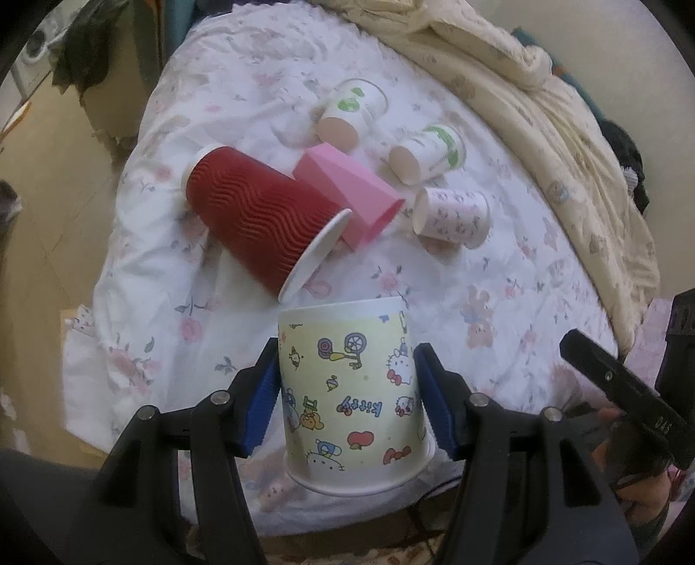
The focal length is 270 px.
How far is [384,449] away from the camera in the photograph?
0.252ft

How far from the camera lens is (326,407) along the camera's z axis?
79mm

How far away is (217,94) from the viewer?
0.242m

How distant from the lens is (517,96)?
0.409 meters

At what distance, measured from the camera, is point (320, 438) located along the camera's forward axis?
7.8 centimetres

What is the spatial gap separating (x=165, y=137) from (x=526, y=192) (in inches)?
21.74

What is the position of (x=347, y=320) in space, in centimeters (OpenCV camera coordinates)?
(-0.1, 1.3, 8.4)

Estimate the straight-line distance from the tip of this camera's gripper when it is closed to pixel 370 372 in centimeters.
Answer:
5.0

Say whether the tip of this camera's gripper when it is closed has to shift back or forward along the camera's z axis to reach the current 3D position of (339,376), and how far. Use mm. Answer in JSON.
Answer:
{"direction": "back", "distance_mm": 50}

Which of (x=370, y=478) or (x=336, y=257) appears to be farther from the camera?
(x=336, y=257)

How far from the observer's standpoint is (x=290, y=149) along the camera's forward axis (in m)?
0.273

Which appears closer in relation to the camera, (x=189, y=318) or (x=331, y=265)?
(x=189, y=318)

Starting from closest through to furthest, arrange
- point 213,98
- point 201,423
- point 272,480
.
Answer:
point 201,423
point 272,480
point 213,98

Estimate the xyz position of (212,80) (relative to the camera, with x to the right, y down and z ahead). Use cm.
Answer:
(-17.9, -26.0, 24.3)

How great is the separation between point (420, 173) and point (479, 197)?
0.236 ft

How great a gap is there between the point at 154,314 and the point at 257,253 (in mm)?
95

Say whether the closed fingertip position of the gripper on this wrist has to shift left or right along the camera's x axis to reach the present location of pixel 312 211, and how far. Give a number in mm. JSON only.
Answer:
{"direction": "left", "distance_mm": 23}

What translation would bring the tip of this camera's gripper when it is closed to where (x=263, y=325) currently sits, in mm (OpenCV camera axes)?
(-69, 3, 76)

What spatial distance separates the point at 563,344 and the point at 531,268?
0.191 meters

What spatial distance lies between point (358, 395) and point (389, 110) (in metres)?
0.412

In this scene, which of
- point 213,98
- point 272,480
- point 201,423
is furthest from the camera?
point 213,98

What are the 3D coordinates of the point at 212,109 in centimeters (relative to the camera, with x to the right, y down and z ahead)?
(-15.1, -18.6, 22.3)

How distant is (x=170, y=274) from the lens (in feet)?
0.575

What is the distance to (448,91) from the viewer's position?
0.423 metres

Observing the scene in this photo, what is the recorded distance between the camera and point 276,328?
0.690 feet

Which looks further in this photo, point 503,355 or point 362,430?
point 503,355

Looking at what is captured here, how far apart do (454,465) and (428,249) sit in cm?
24.3
